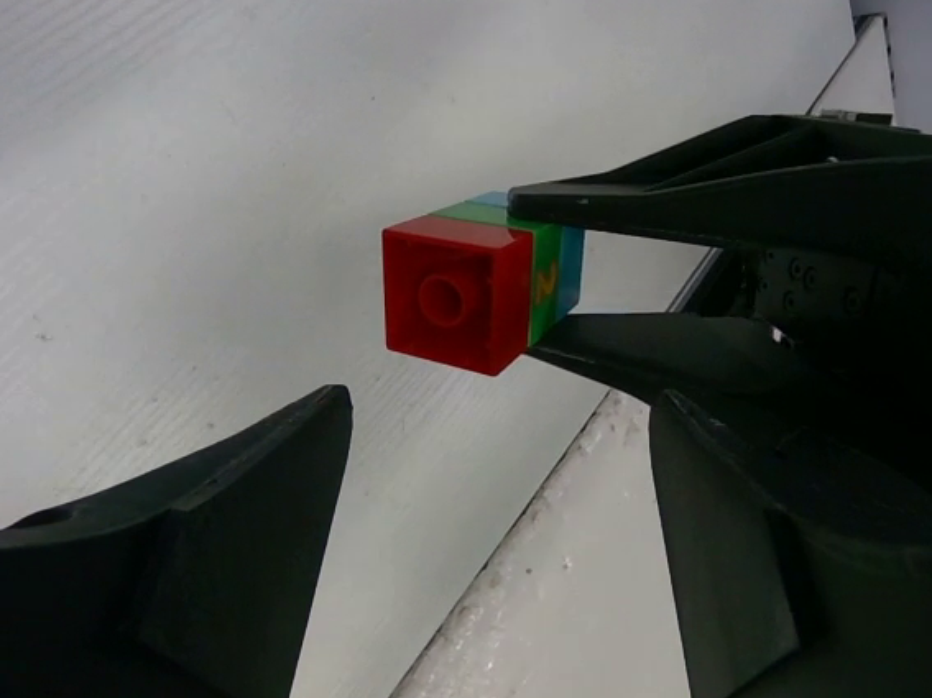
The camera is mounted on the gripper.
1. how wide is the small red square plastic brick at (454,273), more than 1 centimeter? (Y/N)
Y
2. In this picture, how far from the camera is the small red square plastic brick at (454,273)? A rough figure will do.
~15 centimeters
